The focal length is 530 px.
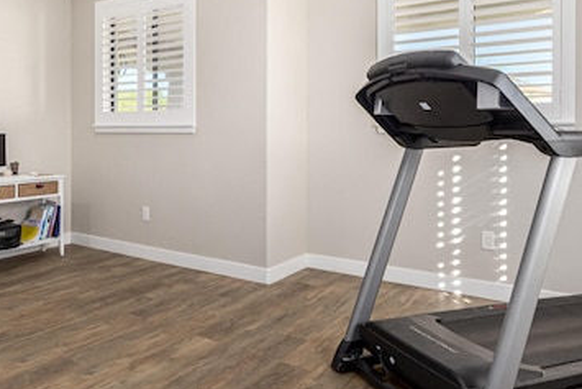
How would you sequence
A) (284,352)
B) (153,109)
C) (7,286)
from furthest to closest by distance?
1. (153,109)
2. (7,286)
3. (284,352)

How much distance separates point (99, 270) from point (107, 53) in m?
2.02

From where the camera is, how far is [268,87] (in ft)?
12.6

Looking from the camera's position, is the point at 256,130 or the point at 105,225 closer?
the point at 256,130

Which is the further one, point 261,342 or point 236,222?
point 236,222

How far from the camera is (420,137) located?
2.47m

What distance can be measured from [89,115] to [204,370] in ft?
10.7

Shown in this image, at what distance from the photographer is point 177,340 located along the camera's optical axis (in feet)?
9.41

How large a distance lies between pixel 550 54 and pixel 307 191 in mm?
1990

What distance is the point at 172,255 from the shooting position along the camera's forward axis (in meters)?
4.45

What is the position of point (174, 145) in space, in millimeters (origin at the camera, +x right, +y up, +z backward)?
(-997, 423, -4380)

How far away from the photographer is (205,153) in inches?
165

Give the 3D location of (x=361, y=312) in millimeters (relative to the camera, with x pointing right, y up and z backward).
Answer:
(322, -547, -2587)

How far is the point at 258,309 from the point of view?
3.41 metres

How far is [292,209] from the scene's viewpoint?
4.24 metres

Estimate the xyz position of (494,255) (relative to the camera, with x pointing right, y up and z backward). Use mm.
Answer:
(1342, -389, -3705)

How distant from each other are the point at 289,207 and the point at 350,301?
0.93 m

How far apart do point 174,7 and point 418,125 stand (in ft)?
9.21

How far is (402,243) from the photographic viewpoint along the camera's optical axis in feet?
13.2

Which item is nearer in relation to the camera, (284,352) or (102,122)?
(284,352)

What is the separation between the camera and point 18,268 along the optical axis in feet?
13.7

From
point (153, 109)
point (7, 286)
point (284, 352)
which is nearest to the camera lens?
point (284, 352)

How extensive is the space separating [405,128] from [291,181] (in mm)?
1830
